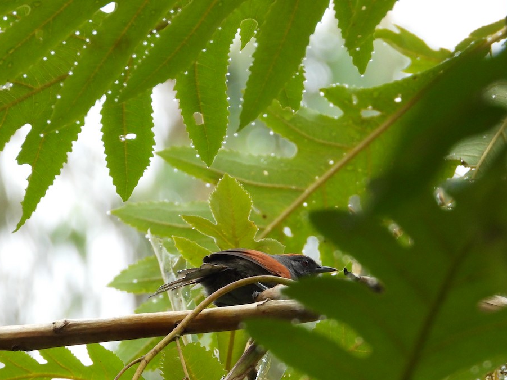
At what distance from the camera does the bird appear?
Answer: about 60.7cm
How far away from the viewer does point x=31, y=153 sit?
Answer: about 47.5cm
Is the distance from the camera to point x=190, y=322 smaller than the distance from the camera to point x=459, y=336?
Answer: no
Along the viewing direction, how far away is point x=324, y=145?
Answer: about 62.0cm
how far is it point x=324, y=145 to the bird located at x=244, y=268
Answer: about 10.2cm
